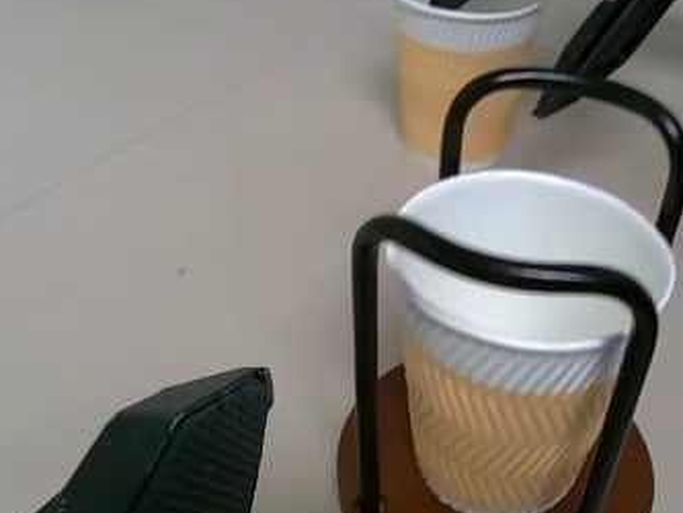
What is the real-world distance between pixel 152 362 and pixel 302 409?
0.06 meters

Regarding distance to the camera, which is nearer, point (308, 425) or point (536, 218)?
point (536, 218)

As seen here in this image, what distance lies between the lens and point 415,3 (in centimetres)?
35.0

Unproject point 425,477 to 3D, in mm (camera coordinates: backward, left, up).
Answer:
(-248, -26, -69)

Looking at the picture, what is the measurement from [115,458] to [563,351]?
0.416 feet

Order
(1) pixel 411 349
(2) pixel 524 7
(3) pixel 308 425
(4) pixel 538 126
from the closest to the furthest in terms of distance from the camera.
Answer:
(1) pixel 411 349, (3) pixel 308 425, (2) pixel 524 7, (4) pixel 538 126

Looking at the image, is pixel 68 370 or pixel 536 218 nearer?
pixel 536 218

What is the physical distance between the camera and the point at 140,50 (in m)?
0.50

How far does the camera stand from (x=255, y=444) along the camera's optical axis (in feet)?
0.33

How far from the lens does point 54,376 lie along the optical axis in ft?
0.99

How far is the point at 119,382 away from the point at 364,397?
0.394 feet

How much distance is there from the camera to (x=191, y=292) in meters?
0.34

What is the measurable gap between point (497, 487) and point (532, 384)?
48 mm

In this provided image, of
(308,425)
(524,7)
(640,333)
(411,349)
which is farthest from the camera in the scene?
(524,7)

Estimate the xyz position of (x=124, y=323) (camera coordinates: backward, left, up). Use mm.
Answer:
(-322, 82, -26)

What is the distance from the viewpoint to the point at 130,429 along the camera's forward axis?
0.08 metres

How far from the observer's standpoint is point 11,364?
308 mm

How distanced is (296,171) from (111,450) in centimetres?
32.9

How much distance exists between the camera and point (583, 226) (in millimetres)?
224

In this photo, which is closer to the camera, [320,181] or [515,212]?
[515,212]

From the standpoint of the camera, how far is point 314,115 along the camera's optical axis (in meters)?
0.44

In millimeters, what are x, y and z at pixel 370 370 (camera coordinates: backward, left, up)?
(-207, -7, -29)

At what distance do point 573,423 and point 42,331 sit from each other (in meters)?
0.21
